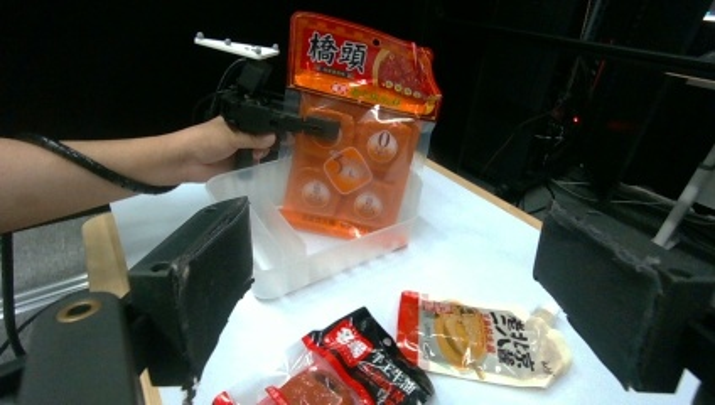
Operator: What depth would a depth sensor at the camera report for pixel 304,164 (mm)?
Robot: 453
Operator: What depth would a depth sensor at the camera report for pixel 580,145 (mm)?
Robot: 1944
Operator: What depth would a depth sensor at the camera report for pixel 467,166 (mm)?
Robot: 1730
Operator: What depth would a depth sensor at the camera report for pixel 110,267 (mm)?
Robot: 453
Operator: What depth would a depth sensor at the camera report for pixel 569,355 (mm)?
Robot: 338
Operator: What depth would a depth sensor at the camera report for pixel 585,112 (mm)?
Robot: 1873
